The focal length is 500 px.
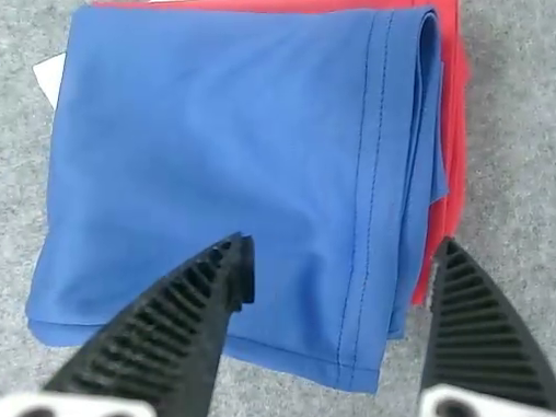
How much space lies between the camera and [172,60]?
211 mm

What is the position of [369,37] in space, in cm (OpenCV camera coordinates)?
(3.3, -6.2, 17.7)

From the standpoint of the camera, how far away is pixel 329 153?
18.7 cm

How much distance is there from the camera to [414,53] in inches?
6.68

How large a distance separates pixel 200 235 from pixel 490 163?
0.159m

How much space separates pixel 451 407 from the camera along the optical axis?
0.258 feet

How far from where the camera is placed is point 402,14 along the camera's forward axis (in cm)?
17.3

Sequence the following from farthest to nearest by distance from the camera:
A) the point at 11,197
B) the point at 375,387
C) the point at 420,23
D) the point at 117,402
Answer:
the point at 11,197 > the point at 375,387 > the point at 420,23 > the point at 117,402

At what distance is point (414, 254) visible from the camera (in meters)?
0.190

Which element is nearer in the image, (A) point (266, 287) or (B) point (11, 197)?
(A) point (266, 287)

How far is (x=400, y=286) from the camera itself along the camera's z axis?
0.633ft

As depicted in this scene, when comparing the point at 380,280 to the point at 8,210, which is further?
the point at 8,210

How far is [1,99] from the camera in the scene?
26.0 cm

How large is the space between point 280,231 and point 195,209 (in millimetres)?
37

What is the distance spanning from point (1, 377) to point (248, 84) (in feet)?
0.691

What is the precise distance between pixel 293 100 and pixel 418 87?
0.047 metres

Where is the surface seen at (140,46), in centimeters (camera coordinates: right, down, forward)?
(-6.0, -7.1, 21.4)

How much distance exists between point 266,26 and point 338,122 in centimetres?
5.1

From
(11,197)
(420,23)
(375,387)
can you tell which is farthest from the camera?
(11,197)

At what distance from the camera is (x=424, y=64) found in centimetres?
17.8

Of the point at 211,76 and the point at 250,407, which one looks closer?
the point at 211,76

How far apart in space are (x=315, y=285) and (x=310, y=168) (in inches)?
1.79

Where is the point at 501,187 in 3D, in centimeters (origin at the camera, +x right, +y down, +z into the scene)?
(11.8, -1.1, 26.2)
